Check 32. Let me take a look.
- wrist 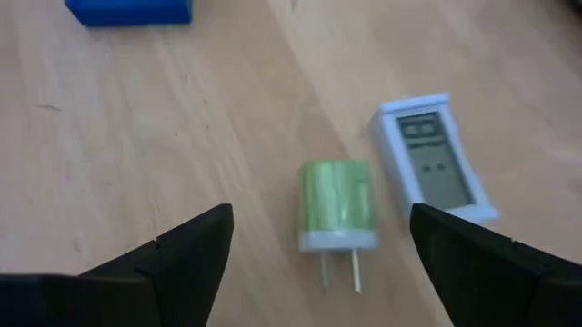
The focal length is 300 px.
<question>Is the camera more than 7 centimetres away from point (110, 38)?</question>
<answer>Yes.</answer>
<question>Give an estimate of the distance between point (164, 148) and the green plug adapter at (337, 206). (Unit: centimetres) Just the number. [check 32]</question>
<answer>9.1</answer>
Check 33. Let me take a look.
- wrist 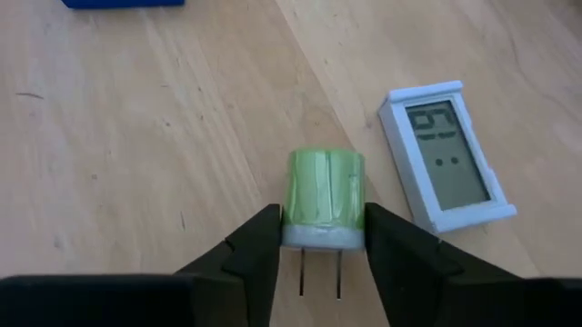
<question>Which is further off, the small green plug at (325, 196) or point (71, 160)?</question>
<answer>point (71, 160)</answer>
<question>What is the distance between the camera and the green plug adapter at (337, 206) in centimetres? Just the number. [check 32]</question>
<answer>11.0</answer>
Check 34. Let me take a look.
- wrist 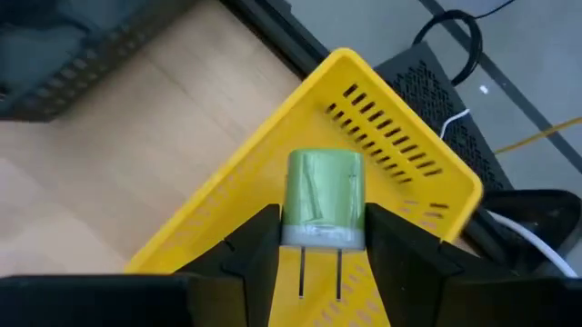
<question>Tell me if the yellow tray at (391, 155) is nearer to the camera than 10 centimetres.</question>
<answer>No.</answer>
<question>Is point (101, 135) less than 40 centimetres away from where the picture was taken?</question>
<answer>Yes.</answer>
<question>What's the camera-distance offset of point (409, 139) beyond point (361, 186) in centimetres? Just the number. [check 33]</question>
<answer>2.1</answer>
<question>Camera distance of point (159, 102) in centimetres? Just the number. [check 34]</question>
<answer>18.3</answer>
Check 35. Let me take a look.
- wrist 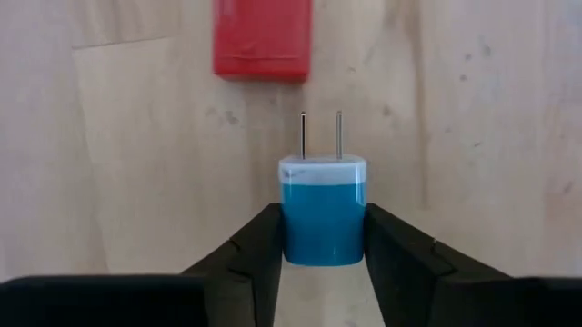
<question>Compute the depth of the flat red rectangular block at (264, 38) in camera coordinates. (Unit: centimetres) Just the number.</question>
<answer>9.8</answer>
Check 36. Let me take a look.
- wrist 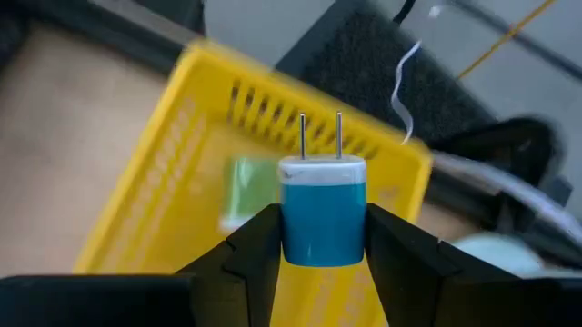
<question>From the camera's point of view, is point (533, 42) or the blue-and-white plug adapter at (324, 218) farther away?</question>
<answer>point (533, 42)</answer>
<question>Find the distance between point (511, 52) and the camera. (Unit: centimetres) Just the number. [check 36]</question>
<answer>134.4</answer>
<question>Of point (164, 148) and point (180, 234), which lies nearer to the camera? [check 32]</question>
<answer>point (180, 234)</answer>
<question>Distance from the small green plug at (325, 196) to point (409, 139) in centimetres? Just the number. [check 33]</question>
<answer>5.1</answer>
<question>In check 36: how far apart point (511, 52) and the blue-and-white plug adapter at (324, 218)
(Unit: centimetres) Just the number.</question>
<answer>169.3</answer>
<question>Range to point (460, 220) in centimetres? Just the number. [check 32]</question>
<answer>8.9</answer>
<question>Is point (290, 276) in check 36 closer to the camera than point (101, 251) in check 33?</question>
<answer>No.</answer>
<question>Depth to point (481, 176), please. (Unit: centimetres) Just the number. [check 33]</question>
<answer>11.9</answer>
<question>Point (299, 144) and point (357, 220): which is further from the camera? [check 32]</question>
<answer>point (299, 144)</answer>
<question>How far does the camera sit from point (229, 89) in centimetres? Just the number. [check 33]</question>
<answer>14.4</answer>
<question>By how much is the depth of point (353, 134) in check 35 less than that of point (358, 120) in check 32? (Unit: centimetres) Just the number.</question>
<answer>3.7</answer>
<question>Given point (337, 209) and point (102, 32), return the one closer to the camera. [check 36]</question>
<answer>point (337, 209)</answer>
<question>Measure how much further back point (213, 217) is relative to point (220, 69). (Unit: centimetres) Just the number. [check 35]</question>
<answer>2.2</answer>
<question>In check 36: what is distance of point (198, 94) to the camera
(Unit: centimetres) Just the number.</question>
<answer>12.9</answer>
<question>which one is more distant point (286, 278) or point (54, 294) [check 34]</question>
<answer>point (286, 278)</answer>
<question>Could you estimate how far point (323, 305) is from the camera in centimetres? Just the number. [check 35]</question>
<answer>12.5</answer>
